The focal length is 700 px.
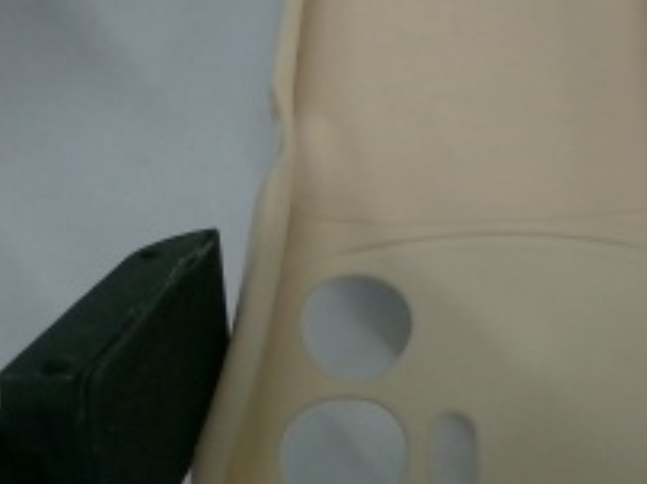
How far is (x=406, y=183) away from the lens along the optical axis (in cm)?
10.7

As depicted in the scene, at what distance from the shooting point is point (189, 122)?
0.586ft

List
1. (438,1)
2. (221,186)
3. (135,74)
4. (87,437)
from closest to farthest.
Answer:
1. (87,437)
2. (438,1)
3. (221,186)
4. (135,74)

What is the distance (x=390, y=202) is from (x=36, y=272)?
10.4 cm

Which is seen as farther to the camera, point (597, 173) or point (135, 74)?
point (135, 74)

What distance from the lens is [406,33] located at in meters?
0.137

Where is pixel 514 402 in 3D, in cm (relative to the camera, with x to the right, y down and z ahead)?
(2.4, 2.0, 8.4)

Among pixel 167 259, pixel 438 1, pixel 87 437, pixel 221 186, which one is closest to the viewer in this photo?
pixel 87 437

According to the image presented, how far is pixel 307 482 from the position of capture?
137mm

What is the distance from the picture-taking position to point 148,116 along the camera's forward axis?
183 millimetres

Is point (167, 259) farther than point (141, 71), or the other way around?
point (141, 71)

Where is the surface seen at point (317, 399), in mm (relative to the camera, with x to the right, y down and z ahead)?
(0, 20, 91)

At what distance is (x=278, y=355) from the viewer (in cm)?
9.5

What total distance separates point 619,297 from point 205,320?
0.054 m

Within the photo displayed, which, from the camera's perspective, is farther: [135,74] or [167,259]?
[135,74]

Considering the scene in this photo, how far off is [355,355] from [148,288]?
0.210 ft

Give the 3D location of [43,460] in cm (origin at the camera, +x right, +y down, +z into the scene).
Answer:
(-2.5, 1.9, 6.7)

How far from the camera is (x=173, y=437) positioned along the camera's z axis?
0.267 feet

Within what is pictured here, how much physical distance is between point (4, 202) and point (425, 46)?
0.114 m

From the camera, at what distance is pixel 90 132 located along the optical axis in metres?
0.186

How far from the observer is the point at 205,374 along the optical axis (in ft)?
0.294

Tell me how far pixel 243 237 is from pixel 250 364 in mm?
73
